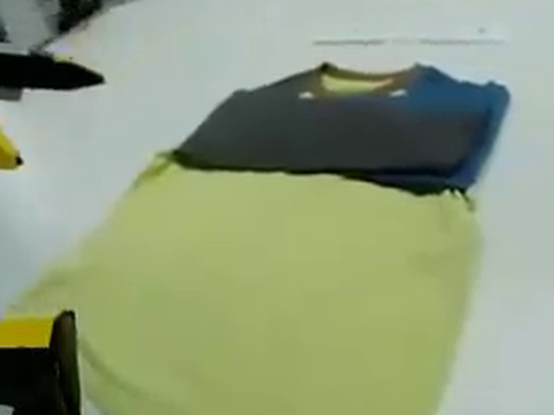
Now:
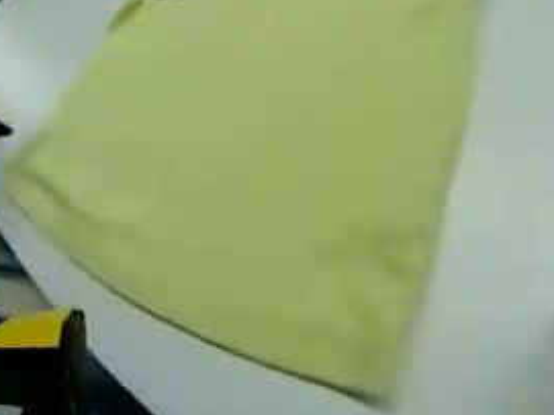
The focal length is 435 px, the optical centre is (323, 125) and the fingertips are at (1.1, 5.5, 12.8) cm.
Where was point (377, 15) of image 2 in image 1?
[388, 258]
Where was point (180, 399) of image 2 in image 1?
out of view
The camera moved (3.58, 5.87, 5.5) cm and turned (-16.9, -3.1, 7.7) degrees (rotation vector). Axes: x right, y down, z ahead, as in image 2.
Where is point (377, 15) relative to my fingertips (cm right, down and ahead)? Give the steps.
Match in image 1: (388, 258)
Lens distortion: too large to triangulate
Depth by eye ≈ 23.6 cm
Right of the camera = (x - centre x) × depth / focal length = (377 - 323) × 23.6 / 435 = 2.9 cm
Down from the camera = (y - centre y) × depth / focal length = (15 - 125) × 23.6 / 435 = -6.0 cm
From the fingertips = (right, down, depth) - fingertips = (2.9, -6.0, 23.6) - (1.1, 5.5, 12.8) = (1.8, -11.5, 10.8) cm
Would the fingertips close on that exact spot? no
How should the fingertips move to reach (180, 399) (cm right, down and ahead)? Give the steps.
Match in image 1: out of view, so can't triangulate
Depth by eye ≈ 14.0 cm
Right of the camera ≈ -5.6 cm
Down from the camera ≈ 10.9 cm
From the fingertips = (right, down, depth) - fingertips = (-5.6, 10.9, 14.0) - (1.1, 5.5, 12.8) = (-6.7, 5.4, 1.2) cm
Would the fingertips close on that exact spot? no
